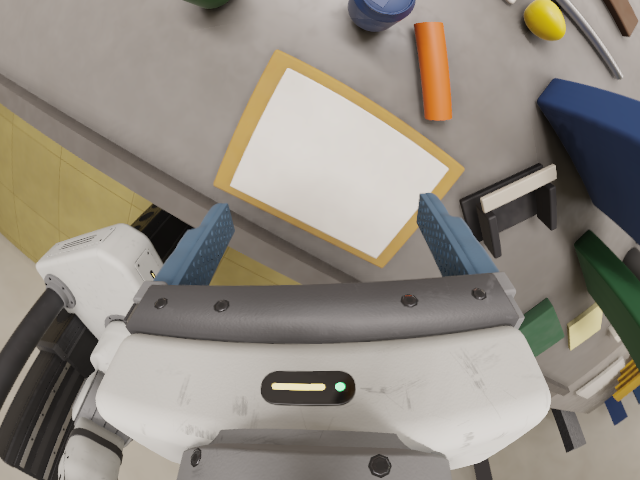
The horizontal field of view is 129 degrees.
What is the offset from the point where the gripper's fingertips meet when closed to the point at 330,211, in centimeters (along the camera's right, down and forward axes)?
(1.3, -2.4, 23.6)

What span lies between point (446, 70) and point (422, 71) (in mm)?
29

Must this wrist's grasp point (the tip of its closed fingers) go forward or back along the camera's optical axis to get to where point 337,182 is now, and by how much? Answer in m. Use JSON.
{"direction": "forward", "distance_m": 0.211}

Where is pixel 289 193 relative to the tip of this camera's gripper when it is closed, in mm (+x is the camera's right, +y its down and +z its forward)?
(-44, -48, 222)

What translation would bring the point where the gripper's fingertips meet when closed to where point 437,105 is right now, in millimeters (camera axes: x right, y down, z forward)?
(136, -142, 125)

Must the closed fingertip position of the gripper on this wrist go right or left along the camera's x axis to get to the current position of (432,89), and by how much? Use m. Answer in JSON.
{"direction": "right", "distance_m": 0.128}

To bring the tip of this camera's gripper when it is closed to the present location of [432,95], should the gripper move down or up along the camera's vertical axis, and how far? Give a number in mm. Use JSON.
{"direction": "up", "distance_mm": 152}

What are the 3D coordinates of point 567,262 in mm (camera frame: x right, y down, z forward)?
(545, 50, 456)

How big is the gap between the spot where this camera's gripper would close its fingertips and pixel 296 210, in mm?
241

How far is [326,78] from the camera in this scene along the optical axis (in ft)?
0.987

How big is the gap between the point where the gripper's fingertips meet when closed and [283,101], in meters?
0.219

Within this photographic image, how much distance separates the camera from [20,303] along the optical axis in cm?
132.7

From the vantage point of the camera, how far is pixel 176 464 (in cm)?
139.5

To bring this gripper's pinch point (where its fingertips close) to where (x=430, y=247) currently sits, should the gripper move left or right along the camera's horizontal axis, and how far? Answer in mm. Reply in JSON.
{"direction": "right", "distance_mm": 55}

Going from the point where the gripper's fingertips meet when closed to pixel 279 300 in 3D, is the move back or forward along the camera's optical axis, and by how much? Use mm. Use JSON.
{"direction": "back", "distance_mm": 89}

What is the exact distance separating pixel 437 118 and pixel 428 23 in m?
0.116

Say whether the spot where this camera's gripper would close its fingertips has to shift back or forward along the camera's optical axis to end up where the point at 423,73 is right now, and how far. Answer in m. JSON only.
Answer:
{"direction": "forward", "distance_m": 0.113}

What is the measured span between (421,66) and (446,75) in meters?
0.031

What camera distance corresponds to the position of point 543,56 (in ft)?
0.830

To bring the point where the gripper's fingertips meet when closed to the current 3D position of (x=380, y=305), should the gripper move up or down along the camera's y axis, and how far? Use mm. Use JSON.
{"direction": "down", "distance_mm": 33}
